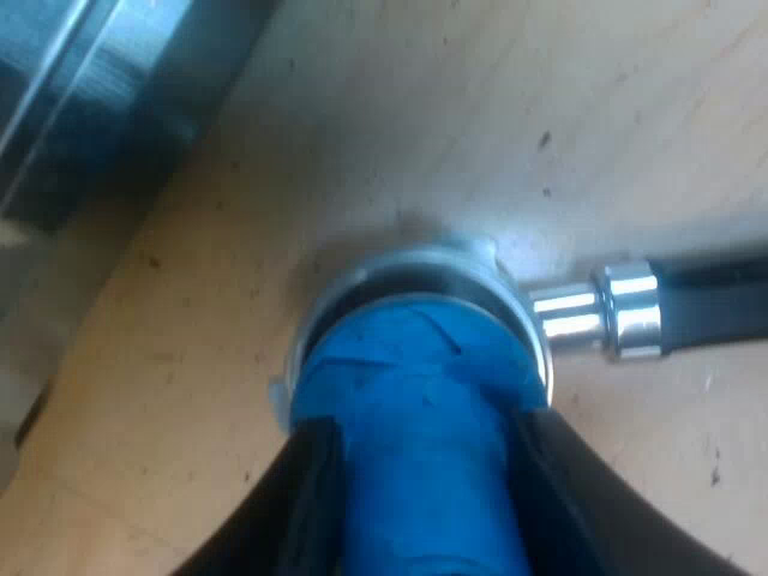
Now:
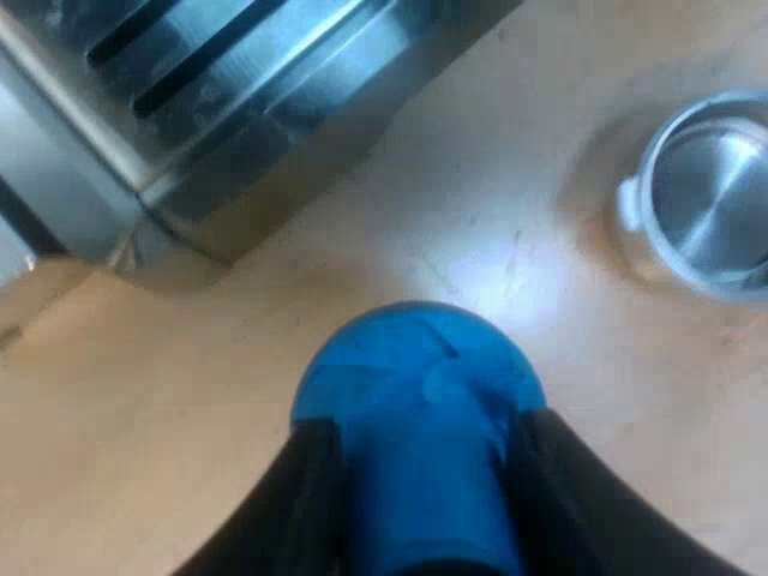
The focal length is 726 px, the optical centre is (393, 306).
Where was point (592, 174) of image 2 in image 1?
hidden
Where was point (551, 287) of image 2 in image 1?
hidden
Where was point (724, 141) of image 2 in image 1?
hidden
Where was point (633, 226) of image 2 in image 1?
hidden
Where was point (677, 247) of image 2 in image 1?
hidden
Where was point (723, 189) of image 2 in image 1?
hidden
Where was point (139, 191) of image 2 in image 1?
out of view
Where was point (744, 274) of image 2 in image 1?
hidden
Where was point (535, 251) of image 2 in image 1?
hidden
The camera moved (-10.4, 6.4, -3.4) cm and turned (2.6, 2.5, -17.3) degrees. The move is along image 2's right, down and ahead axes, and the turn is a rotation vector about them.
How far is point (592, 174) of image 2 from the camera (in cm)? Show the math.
Match in image 1: hidden, so can't triangulate
Estimated depth ≈ 23.2 cm
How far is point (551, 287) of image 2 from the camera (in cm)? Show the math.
Match in image 1: hidden, so can't triangulate
Estimated depth ≈ 23.4 cm
